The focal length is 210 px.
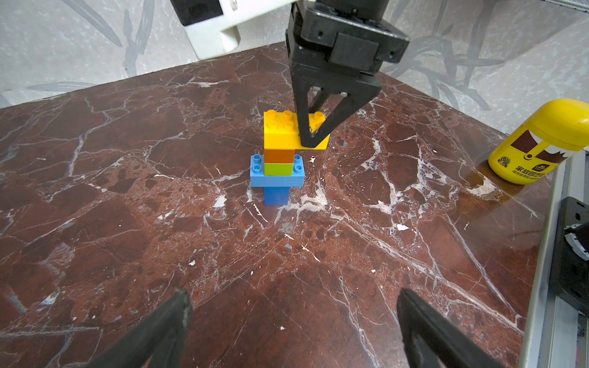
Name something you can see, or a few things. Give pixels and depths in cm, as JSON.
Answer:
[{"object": "yellow bottle", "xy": [538, 143], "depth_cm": 31.0}]

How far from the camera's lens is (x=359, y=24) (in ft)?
0.367

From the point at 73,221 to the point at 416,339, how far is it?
33.9cm

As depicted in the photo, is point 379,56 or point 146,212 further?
point 146,212

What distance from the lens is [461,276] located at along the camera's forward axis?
0.821ft

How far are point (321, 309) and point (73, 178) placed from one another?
349 millimetres

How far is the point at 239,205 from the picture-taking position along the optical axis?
276 millimetres

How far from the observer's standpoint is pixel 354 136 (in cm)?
39.5

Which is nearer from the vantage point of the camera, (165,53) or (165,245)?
(165,245)

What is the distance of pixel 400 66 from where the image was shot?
62.9cm

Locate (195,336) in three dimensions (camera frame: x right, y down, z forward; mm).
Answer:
(-90, 132, 188)

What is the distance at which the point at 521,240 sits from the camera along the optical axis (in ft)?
0.952

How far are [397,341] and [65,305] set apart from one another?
1.038 feet

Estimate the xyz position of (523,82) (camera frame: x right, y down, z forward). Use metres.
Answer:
(0.522, -0.214, 0.467)

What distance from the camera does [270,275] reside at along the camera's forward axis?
227 millimetres

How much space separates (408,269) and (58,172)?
1.530 ft

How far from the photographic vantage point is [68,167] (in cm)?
28.2

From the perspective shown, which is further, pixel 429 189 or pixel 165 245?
pixel 429 189
